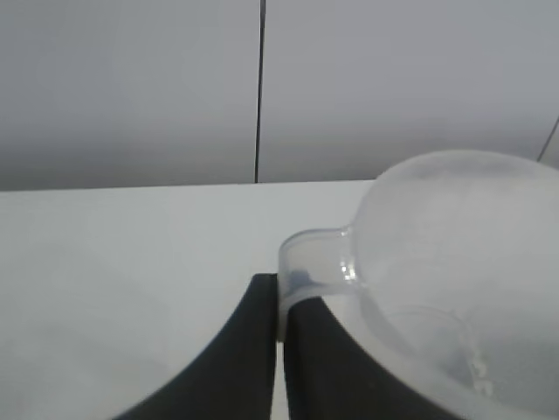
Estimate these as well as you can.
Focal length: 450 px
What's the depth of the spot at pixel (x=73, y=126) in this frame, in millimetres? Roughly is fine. 509
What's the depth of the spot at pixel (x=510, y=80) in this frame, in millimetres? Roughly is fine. 550
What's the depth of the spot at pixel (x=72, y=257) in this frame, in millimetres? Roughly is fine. 390
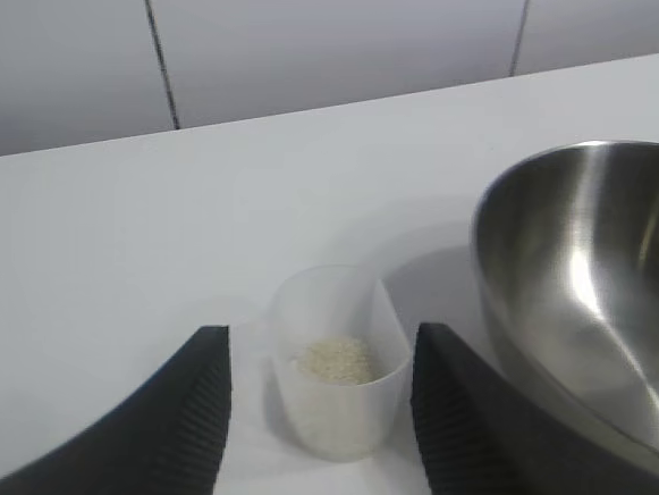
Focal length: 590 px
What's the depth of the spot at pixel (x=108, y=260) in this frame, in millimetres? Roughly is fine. 394
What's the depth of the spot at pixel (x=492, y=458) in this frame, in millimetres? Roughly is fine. 77
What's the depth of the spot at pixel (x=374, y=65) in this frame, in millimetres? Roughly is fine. 635
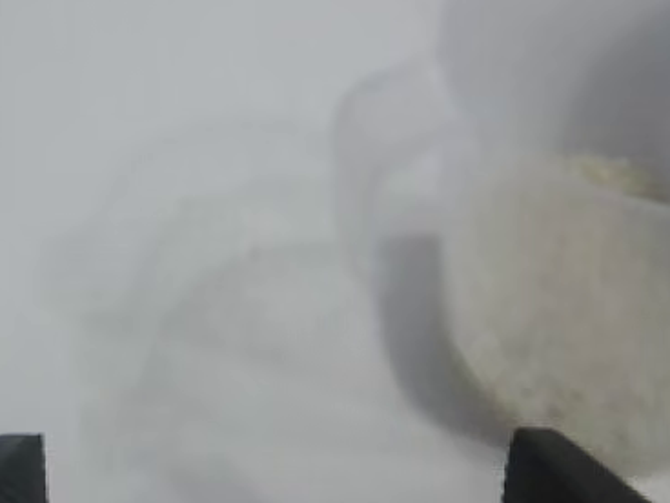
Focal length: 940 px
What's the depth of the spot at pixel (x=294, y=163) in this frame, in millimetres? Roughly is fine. 245
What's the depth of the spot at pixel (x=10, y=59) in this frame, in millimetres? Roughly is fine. 277
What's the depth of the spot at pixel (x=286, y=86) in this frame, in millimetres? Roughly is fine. 265
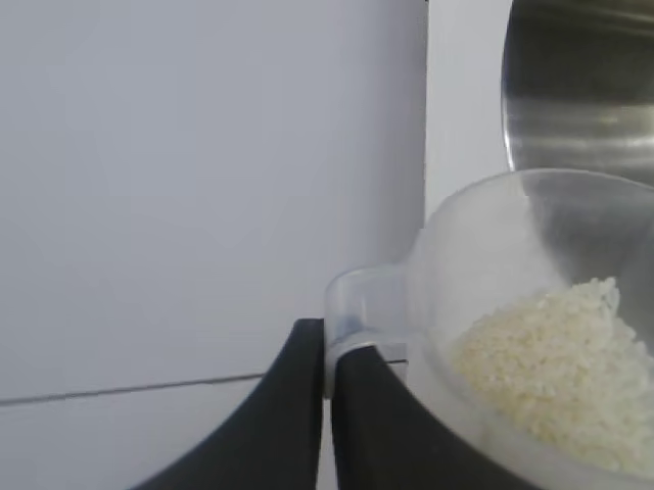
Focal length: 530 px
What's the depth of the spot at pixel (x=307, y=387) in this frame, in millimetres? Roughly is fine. 89
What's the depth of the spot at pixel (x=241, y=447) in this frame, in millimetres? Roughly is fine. 71
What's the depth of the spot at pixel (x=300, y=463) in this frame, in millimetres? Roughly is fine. 66
